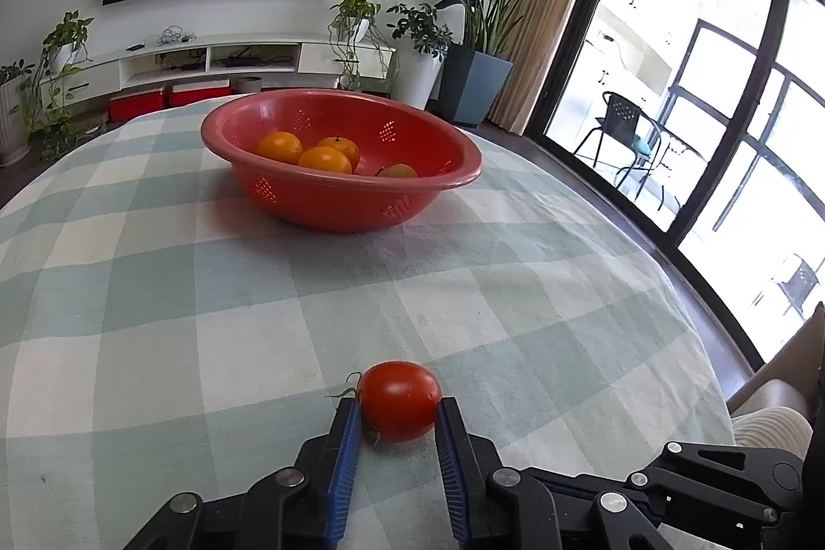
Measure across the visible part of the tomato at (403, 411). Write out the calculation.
True size ≈ 3.0 cm
Edges: (390, 361), (411, 440)
Size in the image = √((411 - 390)² + (440 - 361)²) = 82 px
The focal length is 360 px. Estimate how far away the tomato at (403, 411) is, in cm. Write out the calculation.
Distance from the camera = focal length · true size / size in the image = 360 · 3.0 / 82 = 13.2 cm
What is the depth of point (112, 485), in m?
0.09
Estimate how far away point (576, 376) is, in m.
0.19
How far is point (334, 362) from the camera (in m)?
0.16
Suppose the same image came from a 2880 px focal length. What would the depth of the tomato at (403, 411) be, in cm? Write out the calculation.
Distance from the camera = focal length · true size / size in the image = 2880 · 3.0 / 82 = 105.4 cm
